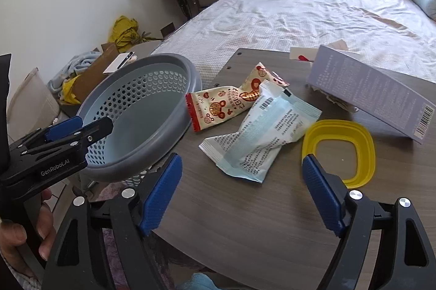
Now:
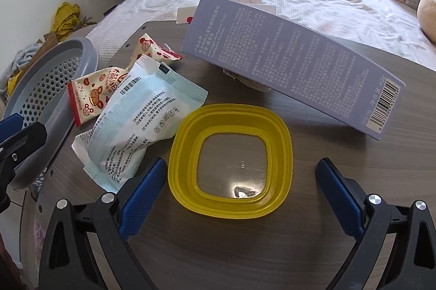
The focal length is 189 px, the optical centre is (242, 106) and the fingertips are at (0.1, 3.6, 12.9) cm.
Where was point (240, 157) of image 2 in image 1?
[340, 155]
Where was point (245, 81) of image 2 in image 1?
[342, 104]
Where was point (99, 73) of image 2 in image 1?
[218, 90]
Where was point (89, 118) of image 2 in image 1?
[210, 125]
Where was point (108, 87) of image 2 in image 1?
[232, 102]
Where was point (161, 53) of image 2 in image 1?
[275, 80]
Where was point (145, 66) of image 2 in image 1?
[269, 89]
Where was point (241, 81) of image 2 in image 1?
[338, 104]
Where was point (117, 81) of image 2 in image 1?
[240, 98]
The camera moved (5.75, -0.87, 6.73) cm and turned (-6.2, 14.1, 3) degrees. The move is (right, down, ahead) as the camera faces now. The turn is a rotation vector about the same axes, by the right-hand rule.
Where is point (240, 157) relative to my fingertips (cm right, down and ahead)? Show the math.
In image 1: (340, 155)
Lens distortion: too large to triangulate
Estimated depth ≈ 12.3 cm
Right of the camera = (x - centre x) · depth / focal length = (240 - 242) · 12.3 / 189 = -0.1 cm
Down from the camera = (y - centre y) · depth / focal length = (157 - 106) · 12.3 / 189 = 3.3 cm
Offset = (right, down, depth) - fingertips = (-0.1, 3.3, 12.3) - (0.1, 3.6, 12.9) = (-0.2, -0.3, -0.6) cm
Would closing now pinch that exact spot? yes
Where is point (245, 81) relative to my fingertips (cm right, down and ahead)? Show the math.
In image 1: (342, 104)
Lens distortion: too large to triangulate
Estimated depth ≈ 14.3 cm
Right of the camera = (x - centre x) · depth / focal length = (245 - 242) · 14.3 / 189 = 0.2 cm
Down from the camera = (y - centre y) · depth / focal length = (81 - 106) · 14.3 / 189 = -1.9 cm
Offset = (right, down, depth) - fingertips = (0.2, -1.9, 14.3) - (0.1, 3.6, 12.9) = (0.1, -5.5, 1.4) cm
Would closing now pinch that exact spot? no
